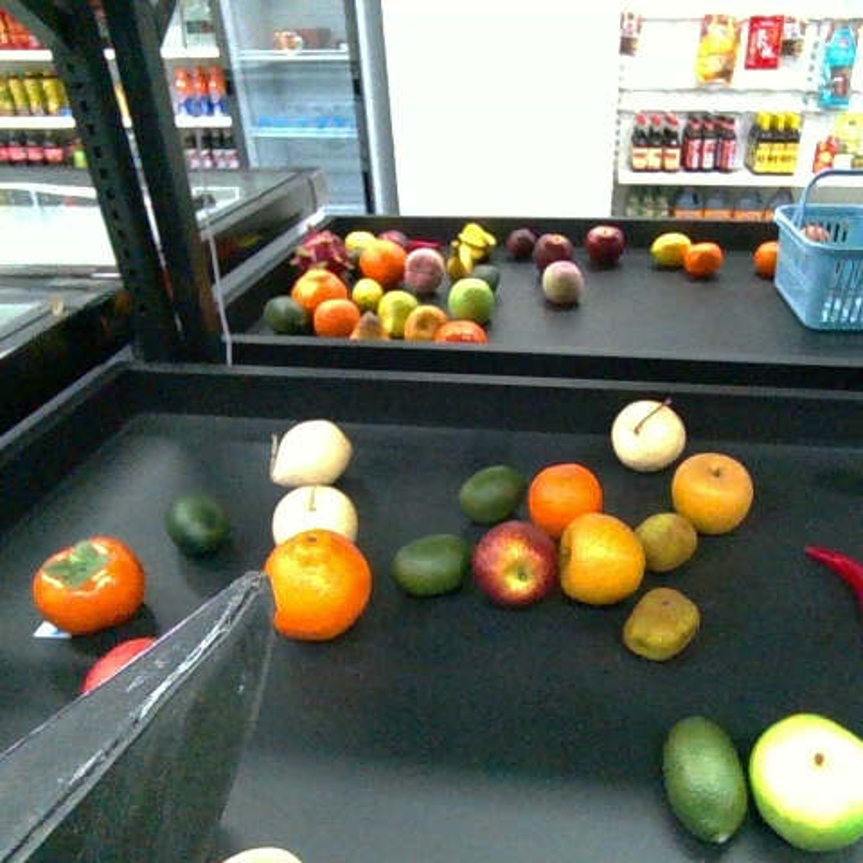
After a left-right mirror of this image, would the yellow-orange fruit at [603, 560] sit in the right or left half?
left
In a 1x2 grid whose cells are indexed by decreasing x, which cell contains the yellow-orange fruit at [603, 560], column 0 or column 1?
column 0
